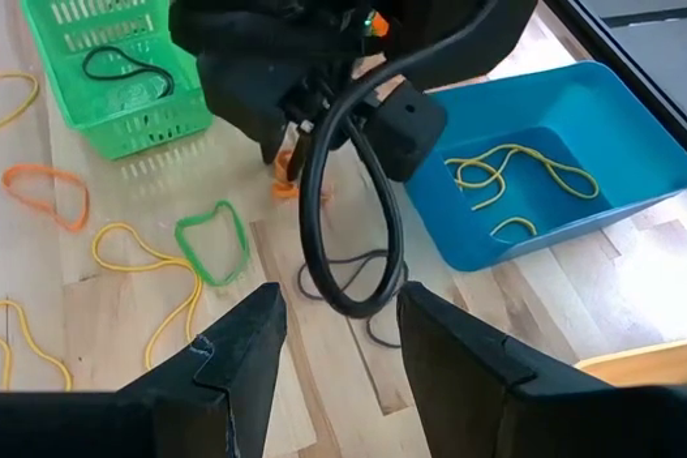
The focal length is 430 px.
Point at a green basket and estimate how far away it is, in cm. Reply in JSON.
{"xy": [128, 122], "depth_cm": 29.5}
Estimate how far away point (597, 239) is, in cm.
34.1
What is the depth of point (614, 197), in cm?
35.2
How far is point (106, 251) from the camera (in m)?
0.296
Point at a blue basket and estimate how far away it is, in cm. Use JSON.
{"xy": [565, 111], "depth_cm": 37.3}
